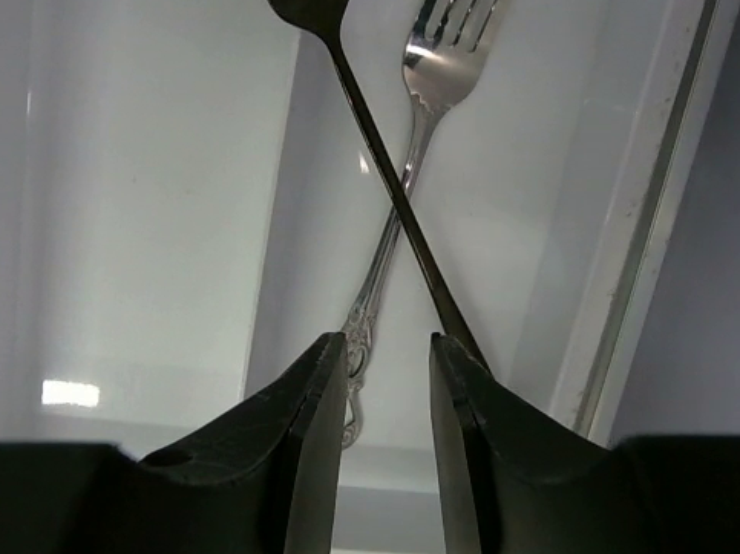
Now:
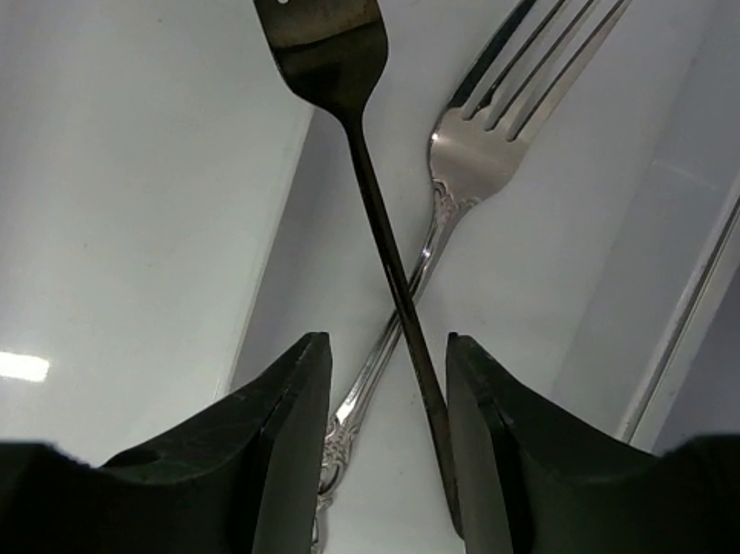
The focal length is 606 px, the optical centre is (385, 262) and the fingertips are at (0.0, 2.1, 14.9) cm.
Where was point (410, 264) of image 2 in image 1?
[400, 167]
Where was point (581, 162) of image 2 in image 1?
[536, 62]
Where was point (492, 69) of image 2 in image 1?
out of view
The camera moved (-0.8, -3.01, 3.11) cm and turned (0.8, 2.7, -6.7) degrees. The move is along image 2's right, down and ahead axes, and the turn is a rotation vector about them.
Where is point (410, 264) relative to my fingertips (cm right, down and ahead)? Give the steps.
Same point in image 1: (400, 167)
Lens distortion: small
Without the rotation = (400, 167) rotated by (-0.8, -2.7, 6.7) degrees = (382, 176)
Disparity in y = 176 - 264 = -88 px
Pixels from centre = 176 - 262 = -86 px
Depth = (focal length × move down - pixels from centre × move ahead) / disparity = (606 × (-3.01) - (-86) × 3.11) / (-88) = (-1824.06 - (-267.46)) / (-88) = -1556.6 / (-88) = 17.7 cm
Right of the camera = (x - centre x) × depth / focal length = (410 - 385) × 17.7 / 606 = 0.7 cm
Down from the camera = (y - centre y) × depth / focal length = (264 - 262) × 17.7 / 606 = 0.1 cm
From the fingertips = (right, down, depth) - fingertips = (0.7, 0.1, 17.7) - (0.0, 2.1, 14.9) = (0.7, -2.0, 2.8) cm
If I closed now, would that point be between the fingertips? no
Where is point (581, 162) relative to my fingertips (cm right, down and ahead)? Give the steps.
Same point in image 1: (536, 62)
Lens distortion: small
Without the rotation = (536, 62) rotated by (-0.8, -2.7, 6.7) degrees = (527, 91)
Disparity in y = 91 - 162 = -71 px
Pixels from centre = 91 - 262 = -171 px
Depth = (focal length × move down - pixels from centre × move ahead) / disparity = (606 × (-3.01) - (-171) × 3.11) / (-71) = (-1824.06 - (-531.81)) / (-71) = -1292.25 / (-71) = 18.2 cm
Right of the camera = (x - centre x) × depth / focal length = (581 - 385) × 18.2 / 606 = 5.9 cm
Down from the camera = (y - centre y) × depth / focal length = (162 - 262) × 18.2 / 606 = -3.0 cm
From the fingertips = (right, down, depth) - fingertips = (5.9, -3.0, 18.2) - (0.0, 2.1, 14.9) = (5.9, -5.1, 3.3) cm
If I closed now, would that point be between the fingertips? no
